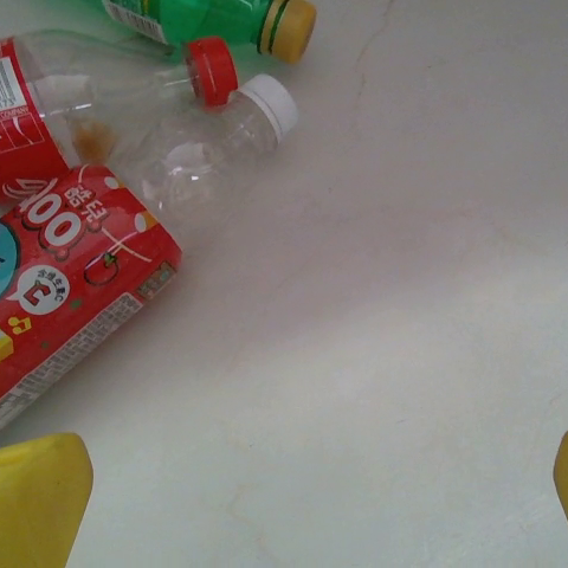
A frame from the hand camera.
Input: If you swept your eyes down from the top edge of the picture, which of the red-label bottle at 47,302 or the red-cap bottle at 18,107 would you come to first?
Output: the red-cap bottle
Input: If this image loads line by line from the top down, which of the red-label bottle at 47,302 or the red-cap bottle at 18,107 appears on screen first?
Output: the red-cap bottle
